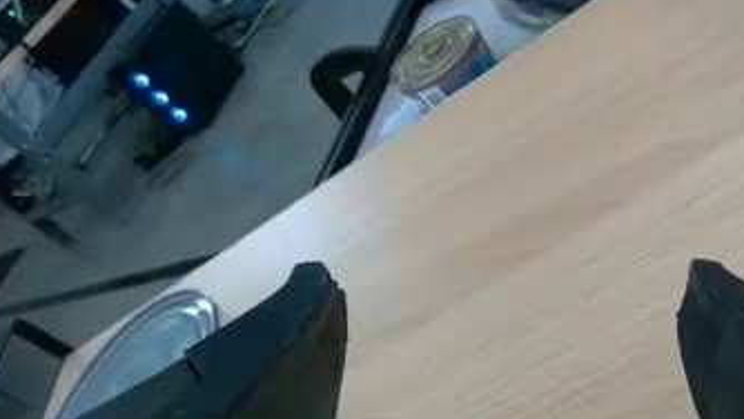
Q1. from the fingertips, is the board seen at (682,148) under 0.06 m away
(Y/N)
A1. N

